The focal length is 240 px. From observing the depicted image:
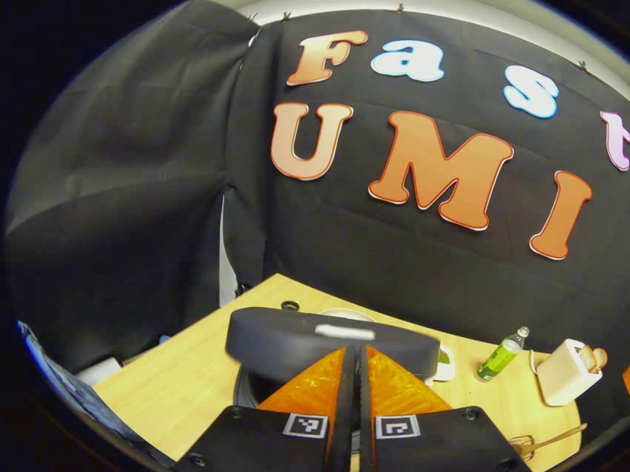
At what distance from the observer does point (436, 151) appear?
0.553m

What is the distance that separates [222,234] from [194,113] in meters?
0.648

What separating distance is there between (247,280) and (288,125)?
871mm

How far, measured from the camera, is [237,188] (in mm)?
994

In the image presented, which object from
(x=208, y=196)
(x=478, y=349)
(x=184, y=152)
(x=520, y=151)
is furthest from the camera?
(x=208, y=196)

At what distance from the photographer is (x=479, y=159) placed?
49.5 cm

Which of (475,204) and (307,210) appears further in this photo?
(307,210)

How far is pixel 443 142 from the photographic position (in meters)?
0.536

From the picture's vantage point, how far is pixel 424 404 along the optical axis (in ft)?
0.212

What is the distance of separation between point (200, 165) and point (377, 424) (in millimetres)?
1014

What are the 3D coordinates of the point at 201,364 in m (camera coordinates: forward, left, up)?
(0.414, 0.268, -0.314)

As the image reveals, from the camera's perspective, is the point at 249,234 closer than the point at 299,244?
No

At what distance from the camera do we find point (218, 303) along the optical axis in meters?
1.195

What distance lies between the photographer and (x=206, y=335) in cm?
50.8

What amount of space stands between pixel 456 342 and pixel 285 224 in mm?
749

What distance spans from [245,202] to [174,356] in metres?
0.764

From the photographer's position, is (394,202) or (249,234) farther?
(249,234)

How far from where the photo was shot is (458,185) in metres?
0.544

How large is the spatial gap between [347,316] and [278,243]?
1.461 feet

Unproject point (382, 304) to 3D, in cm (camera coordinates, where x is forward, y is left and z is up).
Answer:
(75.1, -22.4, -26.6)

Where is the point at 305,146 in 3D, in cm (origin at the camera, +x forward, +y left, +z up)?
(75.6, 4.1, 34.4)

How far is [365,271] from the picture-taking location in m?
0.751

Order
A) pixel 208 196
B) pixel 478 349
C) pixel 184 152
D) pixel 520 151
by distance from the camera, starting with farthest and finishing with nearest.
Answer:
1. pixel 208 196
2. pixel 184 152
3. pixel 478 349
4. pixel 520 151
